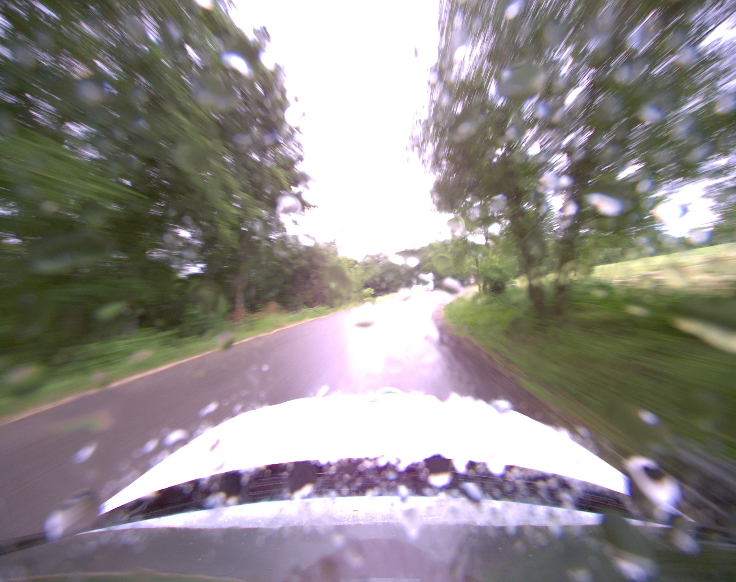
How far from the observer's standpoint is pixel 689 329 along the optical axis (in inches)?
201

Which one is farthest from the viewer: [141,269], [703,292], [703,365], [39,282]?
[141,269]

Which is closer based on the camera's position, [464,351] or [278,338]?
[464,351]

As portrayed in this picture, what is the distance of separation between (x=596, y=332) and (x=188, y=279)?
23.1 metres

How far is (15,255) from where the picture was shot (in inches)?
269

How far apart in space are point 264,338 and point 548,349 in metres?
7.68

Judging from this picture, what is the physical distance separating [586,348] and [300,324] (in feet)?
32.1

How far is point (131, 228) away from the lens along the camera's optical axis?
10447 mm

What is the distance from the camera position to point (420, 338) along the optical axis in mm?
8549

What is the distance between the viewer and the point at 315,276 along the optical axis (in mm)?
25469

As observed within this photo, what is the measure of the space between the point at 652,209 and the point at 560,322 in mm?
10300

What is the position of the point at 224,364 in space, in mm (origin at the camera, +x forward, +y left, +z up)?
(5630, 3045, -1515)

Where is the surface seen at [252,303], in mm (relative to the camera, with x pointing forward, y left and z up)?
(26067, 11434, -1358)

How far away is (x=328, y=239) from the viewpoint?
3093 cm

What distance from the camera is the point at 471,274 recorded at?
61686mm

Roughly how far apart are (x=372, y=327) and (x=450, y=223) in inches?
208

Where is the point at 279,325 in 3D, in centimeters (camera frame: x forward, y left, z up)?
(1113, 379, -145)

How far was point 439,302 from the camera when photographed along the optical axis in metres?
24.1

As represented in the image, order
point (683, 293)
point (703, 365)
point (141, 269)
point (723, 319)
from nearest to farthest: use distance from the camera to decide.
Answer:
point (703, 365), point (723, 319), point (683, 293), point (141, 269)

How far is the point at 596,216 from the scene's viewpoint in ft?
26.5

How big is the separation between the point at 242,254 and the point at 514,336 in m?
18.5

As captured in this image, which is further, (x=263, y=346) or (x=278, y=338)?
(x=278, y=338)
